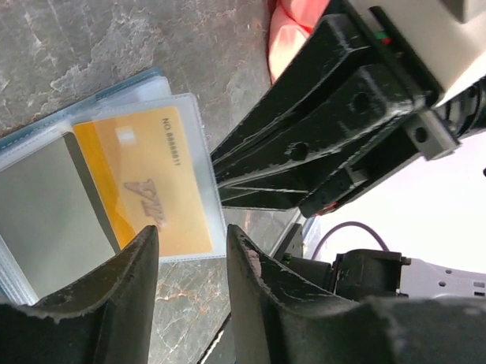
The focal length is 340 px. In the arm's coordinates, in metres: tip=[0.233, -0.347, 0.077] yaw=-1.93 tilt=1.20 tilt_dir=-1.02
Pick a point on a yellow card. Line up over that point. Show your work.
Yellow card: at (143, 185)
Where the gripper would land: (107, 223)
Gap right in the image ≈ 0.004 m
Gap up in the image ≈ 0.020 m
Image right, in the arm's axes = (cos(yaw), sin(yaw)) = (cos(-1.93), sin(-1.93)) = (-0.352, -0.936)
Image up, in the arm's axes = (-sin(yaw), cos(yaw)) = (0.936, -0.352)
Move = gap right × image right + gap up × image up = 0.004 × (-0.352, -0.936) + 0.020 × (0.936, -0.352) = (0.017, -0.011) m
Target = tip + move = (0.233, -0.347) + (0.017, -0.011) = (0.250, -0.358) m
Distance to move = √(0.017² + (-0.011)²) = 0.02025 m
Lined up before moving (within 0.02 m)? 0.02025 ≥ 0.02, so no
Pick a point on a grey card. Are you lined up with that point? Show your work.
Grey card: at (41, 213)
Where the gripper would land: (107, 223)
Gap right in the image ≈ -0.039 m
Gap up in the image ≈ 0.010 m
Image right, in the arm's axes = (cos(yaw), sin(yaw)) = (cos(-1.93), sin(-1.93)) = (-0.352, -0.936)
Image up, in the arm's axes = (-sin(yaw), cos(yaw)) = (0.936, -0.352)
Move = gap right × image right + gap up × image up = -0.039 × (-0.352, -0.936) + 0.010 × (0.936, -0.352) = (0.023, 0.033) m
Target = tip + move = (0.233, -0.347) + (0.023, 0.033) = (0.256, -0.314) m
Distance to move = √(0.023² + 0.033²) = 0.040 m
Lined up (within 0.02 m)? 0.040 ≥ 0.02, so no
